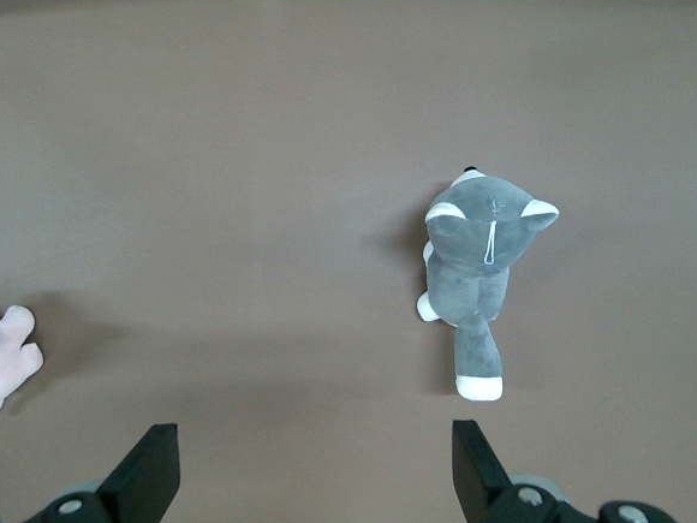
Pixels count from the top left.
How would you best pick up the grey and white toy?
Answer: Grasp it gently around the body.
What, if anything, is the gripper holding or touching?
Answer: Nothing; it is empty.
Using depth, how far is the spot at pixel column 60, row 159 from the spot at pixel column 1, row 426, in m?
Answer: ~0.377 m
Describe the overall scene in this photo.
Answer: A grey and white plush animal lies face down on a plain greyish-brown surface, with part of a pale pink soft object visible at the left edge. Two dark gripper fingers reach in from the bottom of the view.
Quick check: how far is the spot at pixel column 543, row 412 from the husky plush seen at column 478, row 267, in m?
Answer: ~0.273 m
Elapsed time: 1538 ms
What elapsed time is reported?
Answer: The reported elapsed time is 1538 ms.
